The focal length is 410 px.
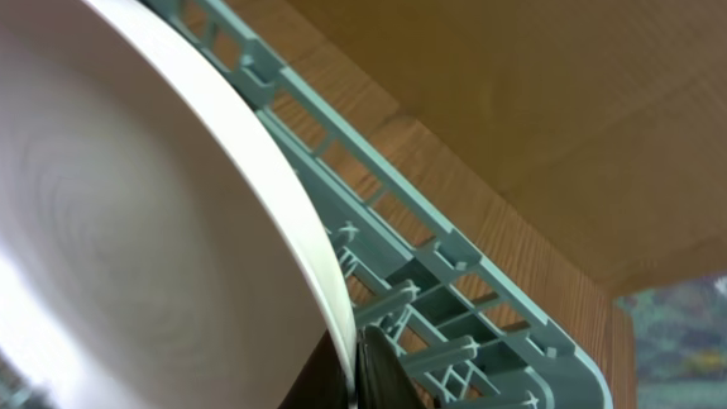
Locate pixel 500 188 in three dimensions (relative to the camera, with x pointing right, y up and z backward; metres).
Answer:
(0.170, 0.021, -0.516)

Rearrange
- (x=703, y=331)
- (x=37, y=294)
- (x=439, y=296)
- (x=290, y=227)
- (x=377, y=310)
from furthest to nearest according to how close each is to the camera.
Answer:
(x=703, y=331)
(x=439, y=296)
(x=377, y=310)
(x=37, y=294)
(x=290, y=227)

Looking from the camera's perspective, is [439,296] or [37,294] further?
[439,296]

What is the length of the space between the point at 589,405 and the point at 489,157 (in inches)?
11.19

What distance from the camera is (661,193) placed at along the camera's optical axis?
0.436 meters

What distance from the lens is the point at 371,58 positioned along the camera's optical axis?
482 mm

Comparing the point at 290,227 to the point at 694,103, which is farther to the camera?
the point at 694,103

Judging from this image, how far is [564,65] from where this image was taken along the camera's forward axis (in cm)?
40.0

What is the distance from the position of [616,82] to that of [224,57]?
1.165ft

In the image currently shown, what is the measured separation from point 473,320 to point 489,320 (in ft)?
0.040

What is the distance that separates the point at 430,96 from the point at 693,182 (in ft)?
0.920

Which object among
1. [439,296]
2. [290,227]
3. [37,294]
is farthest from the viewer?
[439,296]

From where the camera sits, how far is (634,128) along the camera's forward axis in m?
0.409

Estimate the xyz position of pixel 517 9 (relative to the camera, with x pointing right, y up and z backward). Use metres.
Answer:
(0.146, 0.185, -0.388)

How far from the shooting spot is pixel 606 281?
53.4cm

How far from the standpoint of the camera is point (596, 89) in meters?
0.402

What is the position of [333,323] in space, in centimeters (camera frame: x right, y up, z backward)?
(-0.5, -2.1, -7.4)

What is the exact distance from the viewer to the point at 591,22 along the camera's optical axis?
1.216ft

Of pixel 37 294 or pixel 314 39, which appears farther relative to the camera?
pixel 314 39

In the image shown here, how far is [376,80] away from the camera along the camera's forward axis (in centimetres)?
49.7

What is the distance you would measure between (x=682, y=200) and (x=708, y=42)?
0.163 meters

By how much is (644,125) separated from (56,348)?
479mm

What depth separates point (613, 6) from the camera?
1.171 ft
